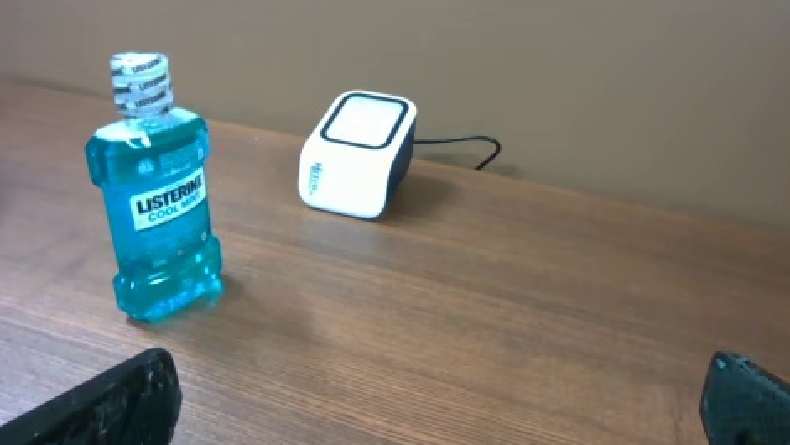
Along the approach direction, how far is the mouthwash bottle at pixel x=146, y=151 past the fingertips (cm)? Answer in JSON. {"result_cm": 22.7}
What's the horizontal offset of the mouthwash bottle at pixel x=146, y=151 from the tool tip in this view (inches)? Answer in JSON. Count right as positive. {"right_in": -7.0}
